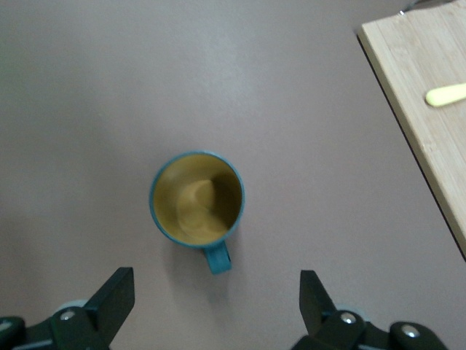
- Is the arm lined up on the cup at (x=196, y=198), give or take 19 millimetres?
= No.
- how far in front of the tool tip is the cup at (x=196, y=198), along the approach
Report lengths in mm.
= 169
